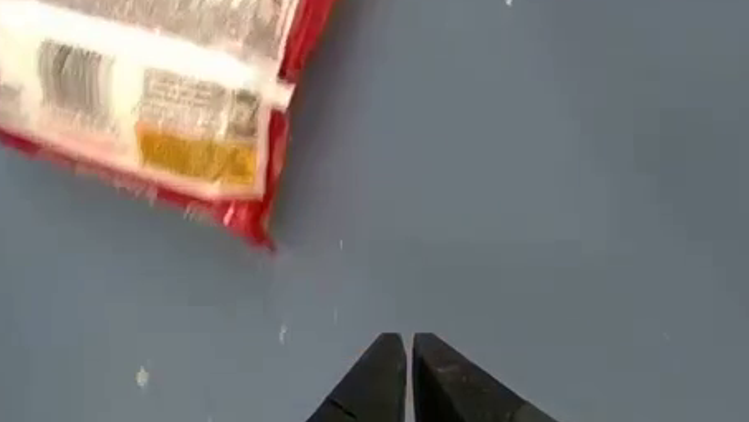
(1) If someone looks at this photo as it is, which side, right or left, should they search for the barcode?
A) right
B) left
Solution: B
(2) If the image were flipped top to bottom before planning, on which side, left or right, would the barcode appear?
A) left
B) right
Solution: A
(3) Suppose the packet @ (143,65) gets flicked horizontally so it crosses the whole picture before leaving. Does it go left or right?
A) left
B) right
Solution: B
